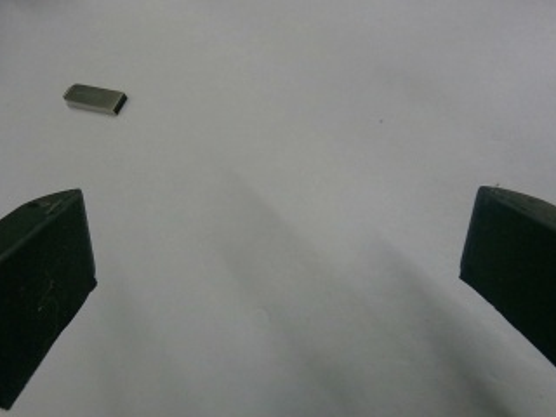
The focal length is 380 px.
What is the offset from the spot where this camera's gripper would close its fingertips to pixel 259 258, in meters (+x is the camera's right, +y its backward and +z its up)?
(-0.007, -0.028, -0.012)

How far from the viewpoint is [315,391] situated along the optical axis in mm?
117

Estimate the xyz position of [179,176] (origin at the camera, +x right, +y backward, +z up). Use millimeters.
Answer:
(-43, -163, 14)

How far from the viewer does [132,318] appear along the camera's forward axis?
0.138 m

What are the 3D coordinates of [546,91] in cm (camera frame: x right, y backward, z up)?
(10.2, -15.1, 4.5)

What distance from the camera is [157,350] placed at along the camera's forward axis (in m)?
0.131

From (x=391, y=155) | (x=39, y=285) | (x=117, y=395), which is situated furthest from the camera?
(x=391, y=155)

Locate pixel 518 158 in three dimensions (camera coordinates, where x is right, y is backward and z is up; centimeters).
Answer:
(8.5, -14.0, 1.8)

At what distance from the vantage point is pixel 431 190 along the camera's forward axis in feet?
0.461

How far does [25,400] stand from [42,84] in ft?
0.562

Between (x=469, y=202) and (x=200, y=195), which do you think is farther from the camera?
(x=200, y=195)

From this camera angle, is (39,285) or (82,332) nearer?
(39,285)

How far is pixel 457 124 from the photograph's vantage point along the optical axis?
0.151 metres

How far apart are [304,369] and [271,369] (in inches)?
0.42

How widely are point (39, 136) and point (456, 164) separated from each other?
0.200 meters

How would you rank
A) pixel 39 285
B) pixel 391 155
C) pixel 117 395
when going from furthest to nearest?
1. pixel 391 155
2. pixel 117 395
3. pixel 39 285

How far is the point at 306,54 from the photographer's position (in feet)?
0.599

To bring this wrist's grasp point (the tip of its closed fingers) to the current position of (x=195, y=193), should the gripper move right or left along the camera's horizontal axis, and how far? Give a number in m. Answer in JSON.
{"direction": "left", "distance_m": 0.035}

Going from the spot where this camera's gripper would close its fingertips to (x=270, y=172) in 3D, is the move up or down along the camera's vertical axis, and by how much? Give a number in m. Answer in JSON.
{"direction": "up", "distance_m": 0.021}

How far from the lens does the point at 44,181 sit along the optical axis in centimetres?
17.7

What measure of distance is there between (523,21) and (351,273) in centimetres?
13.4

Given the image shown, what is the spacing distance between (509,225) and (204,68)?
159 mm

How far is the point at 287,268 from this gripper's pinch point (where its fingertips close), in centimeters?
2.9

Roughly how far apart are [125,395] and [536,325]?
121 millimetres

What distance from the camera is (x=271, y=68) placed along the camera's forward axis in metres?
0.183

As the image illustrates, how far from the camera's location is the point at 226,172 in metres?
0.160
